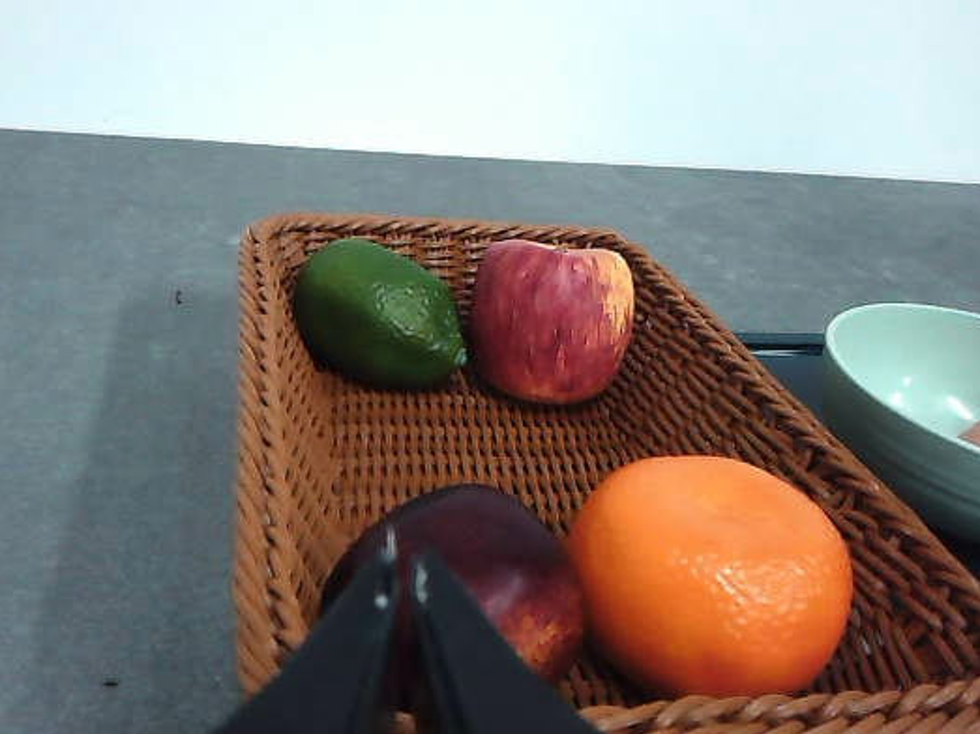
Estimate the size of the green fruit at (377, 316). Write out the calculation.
Physical size ≈ 8.0 cm
Edges: (298, 279), (466, 358)
Apparent size = √((466 - 298)² + (358 - 279)²) = 186 px
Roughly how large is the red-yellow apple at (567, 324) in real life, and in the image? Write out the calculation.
Physical size ≈ 6.7 cm
Edges: (470, 314), (630, 332)
Apparent size = √((630 - 470)² + (332 - 314)²) = 161 px
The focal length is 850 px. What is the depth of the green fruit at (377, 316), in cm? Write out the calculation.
Distance from the camera = focal length × physical size / apparent size = 850 × 8.0 / 186 = 36.6 cm
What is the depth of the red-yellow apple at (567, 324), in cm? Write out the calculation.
Distance from the camera = focal length × physical size / apparent size = 850 × 6.7 / 161 = 35.4 cm
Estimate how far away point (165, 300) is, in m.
0.449
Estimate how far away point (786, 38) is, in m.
0.728
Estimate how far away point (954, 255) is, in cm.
65.4
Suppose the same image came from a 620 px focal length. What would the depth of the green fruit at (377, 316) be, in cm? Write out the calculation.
Distance from the camera = focal length × physical size / apparent size = 620 × 8.0 / 186 = 26.7 cm
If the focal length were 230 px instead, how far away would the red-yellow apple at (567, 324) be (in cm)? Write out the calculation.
Distance from the camera = focal length × physical size / apparent size = 230 × 6.7 / 161 = 9.6 cm
